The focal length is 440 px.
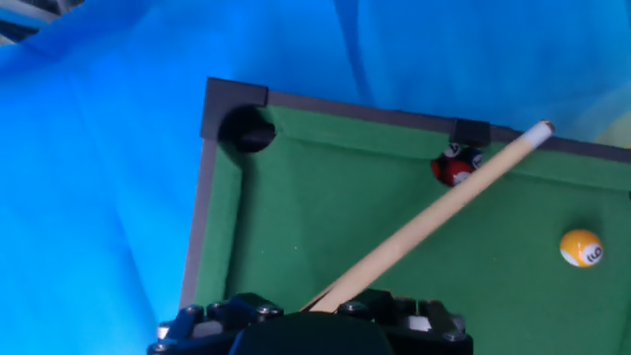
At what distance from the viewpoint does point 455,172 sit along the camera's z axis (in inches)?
13.26

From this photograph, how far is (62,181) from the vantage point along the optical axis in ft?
1.162

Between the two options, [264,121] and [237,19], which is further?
[237,19]

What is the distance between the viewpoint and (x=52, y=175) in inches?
13.91

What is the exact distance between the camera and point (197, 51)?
34.6 cm

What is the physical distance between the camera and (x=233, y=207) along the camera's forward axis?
292 millimetres

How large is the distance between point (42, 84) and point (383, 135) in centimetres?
26.4

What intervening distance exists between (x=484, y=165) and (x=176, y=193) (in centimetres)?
23.3

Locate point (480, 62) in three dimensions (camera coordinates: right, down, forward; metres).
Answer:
(0.129, -0.088, 0.356)

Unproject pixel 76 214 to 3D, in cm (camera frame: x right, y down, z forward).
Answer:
(-19.3, 3.3, 35.8)

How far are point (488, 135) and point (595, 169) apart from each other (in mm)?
77

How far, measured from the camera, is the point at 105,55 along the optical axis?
1.126 ft

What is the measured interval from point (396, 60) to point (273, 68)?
0.320ft

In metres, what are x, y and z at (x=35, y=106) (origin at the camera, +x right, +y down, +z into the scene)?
(-0.219, -0.051, 0.346)

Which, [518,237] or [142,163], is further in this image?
[142,163]

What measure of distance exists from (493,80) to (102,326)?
1.240 feet

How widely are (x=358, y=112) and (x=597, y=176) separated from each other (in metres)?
0.167

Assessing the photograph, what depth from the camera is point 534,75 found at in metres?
0.359

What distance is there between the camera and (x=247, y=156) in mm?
304

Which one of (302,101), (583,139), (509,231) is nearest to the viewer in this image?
(302,101)

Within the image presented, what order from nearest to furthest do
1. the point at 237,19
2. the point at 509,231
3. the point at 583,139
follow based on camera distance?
the point at 509,231 → the point at 237,19 → the point at 583,139

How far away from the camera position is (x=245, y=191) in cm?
30.6

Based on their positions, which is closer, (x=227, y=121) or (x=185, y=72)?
(x=227, y=121)
